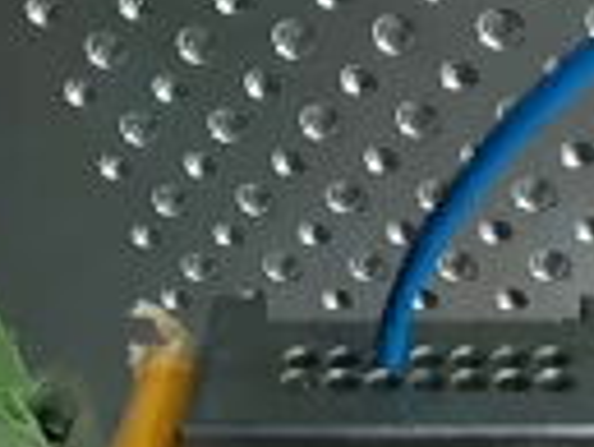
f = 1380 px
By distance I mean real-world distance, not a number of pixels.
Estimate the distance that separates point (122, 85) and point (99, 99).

0.007 metres

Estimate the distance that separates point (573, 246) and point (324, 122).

0.058 metres

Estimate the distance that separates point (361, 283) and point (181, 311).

0.047 metres

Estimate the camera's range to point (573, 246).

0.285 metres

